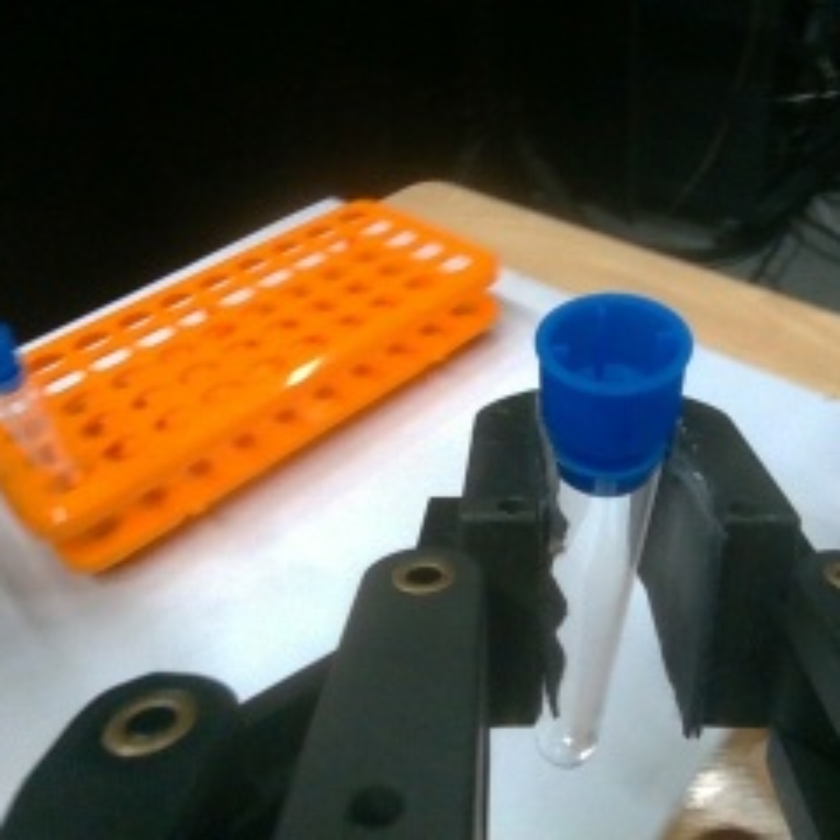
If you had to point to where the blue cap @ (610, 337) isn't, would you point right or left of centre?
left
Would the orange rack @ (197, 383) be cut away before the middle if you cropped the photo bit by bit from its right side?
no
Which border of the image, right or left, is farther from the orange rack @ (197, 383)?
right
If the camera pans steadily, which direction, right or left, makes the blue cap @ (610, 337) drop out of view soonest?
left
